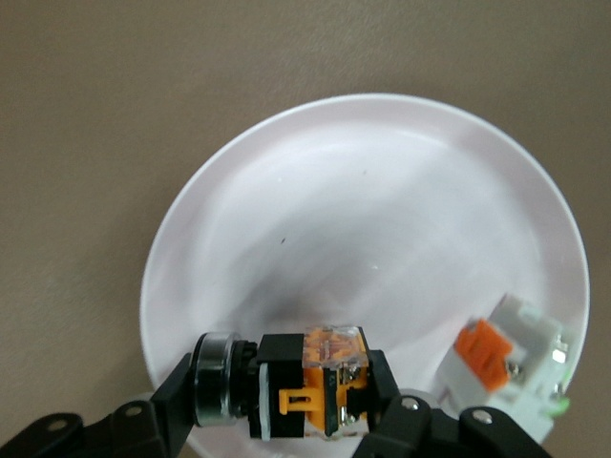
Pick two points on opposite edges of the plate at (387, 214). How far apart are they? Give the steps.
Actual size ~ 16.9 cm
Edge pixels: (155, 238), (582, 245)
Size in pixels = sqrt((582 - 155)**2 + (245 - 238)**2) = 427 px
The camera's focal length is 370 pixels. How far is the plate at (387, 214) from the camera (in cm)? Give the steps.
Depth = focal length * actual size / size in pixels = 370 * 16.9 / 427 = 14.6 cm
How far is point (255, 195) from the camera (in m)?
0.155
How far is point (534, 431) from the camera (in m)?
0.144
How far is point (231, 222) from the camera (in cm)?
15.7
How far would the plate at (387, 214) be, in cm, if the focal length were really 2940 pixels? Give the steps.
Depth = focal length * actual size / size in pixels = 2940 * 16.9 / 427 = 116.4 cm
